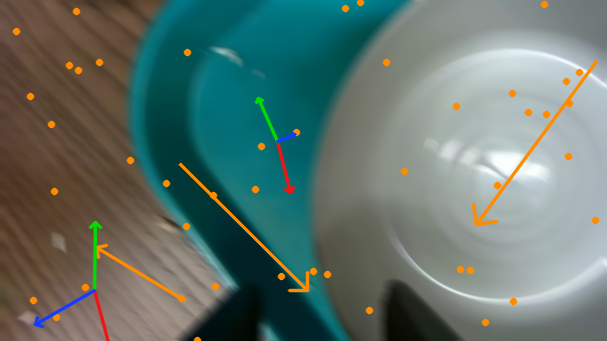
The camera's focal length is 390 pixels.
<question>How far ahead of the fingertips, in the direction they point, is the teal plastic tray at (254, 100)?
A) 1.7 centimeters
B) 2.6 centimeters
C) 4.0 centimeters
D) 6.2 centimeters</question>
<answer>D</answer>
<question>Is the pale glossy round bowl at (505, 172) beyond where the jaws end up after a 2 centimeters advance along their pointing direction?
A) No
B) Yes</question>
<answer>B</answer>
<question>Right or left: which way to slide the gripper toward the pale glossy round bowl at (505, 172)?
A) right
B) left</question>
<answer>A</answer>
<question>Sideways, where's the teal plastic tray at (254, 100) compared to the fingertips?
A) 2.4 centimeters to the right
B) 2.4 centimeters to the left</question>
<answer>B</answer>
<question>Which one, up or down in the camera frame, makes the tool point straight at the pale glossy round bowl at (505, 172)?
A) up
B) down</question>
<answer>A</answer>
